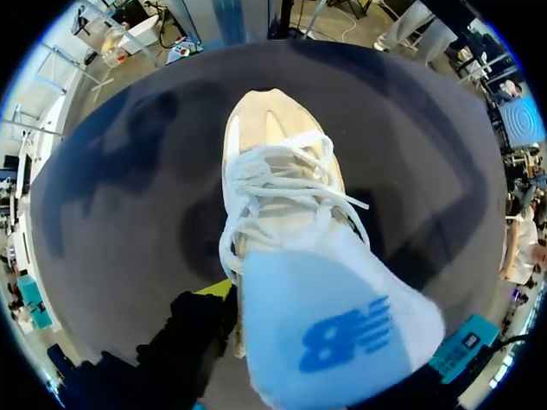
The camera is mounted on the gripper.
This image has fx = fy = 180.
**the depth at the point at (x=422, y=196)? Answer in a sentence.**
In this image, the depth of the point at (x=422, y=196) is roughly 18.8 cm.

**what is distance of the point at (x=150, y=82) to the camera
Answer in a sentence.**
Looking through the camera, the point at (x=150, y=82) is about 17.9 cm away.

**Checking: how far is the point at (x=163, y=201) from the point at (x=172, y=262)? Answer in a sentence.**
The real-world distance between the point at (x=163, y=201) and the point at (x=172, y=262) is approximately 7.2 cm.

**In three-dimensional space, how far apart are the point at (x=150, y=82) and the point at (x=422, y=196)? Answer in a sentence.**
As the crow flies, the point at (x=150, y=82) to the point at (x=422, y=196) is 42.2 cm.

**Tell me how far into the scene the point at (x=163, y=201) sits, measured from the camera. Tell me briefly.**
The camera depth at the point at (x=163, y=201) is 18.2 cm.

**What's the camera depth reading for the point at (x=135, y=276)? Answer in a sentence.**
The point at (x=135, y=276) appears at a camera distance of 18.2 cm.

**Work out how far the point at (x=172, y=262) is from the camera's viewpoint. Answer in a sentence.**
In camera coordinates, the point at (x=172, y=262) has a depth of 18.3 cm.

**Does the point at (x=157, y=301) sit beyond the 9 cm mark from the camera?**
yes

